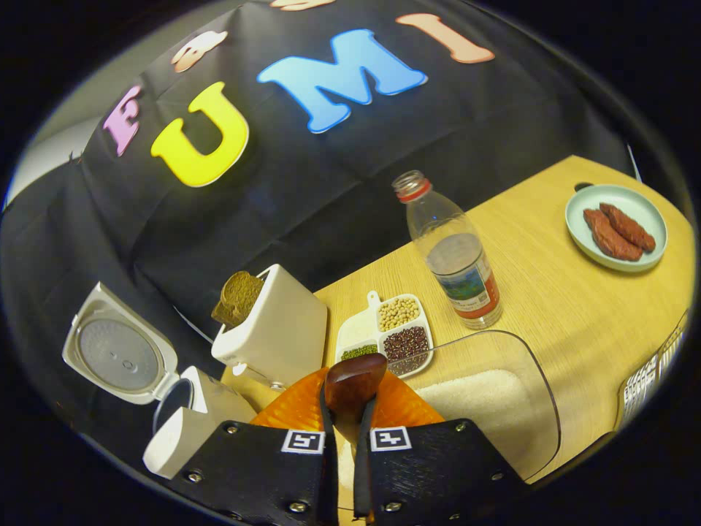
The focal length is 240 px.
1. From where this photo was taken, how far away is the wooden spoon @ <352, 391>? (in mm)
It's 89 millimetres away.
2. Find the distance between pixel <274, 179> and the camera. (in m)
Roughly 0.523 metres.
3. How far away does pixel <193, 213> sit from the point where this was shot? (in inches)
The depth is 22.0 inches.
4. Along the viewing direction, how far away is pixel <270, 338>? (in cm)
The depth is 31.6 centimetres.
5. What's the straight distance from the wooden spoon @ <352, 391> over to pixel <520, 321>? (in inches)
Around 9.8 inches.
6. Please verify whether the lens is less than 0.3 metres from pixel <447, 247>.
yes
